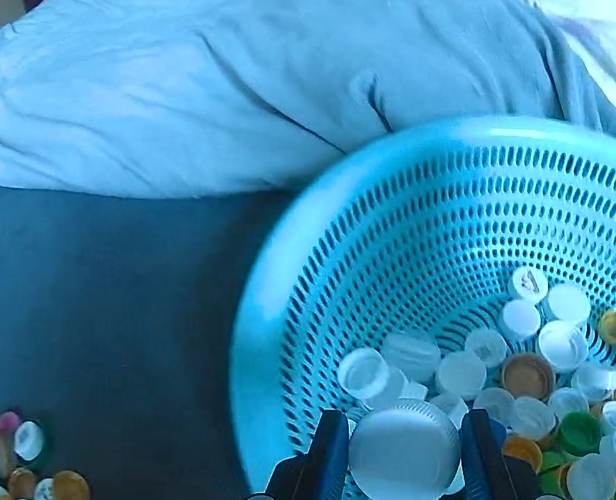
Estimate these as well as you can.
### depth from camera for point <42, 163>
480 mm.

### Estimate the camera's range to the grey sheet at <44, 290>.
389 mm.

### Which has the larger depth value, the basket at <286, 261> or the pale quilt at <200, 70>?
The pale quilt.

### Determine whether point <224, 304> or point <440, 152> is closer to the camera.
Point <440, 152>.

### Please estimate how far the grey sheet at <44, 290> lies from point <76, 495>.
219 mm.

### Please report the distance between the lens and point <76, 495>.
245 mm.

### Is the distance from the camera to the white cap at <404, 457> greater than the distance to point <346, 374>?
No.

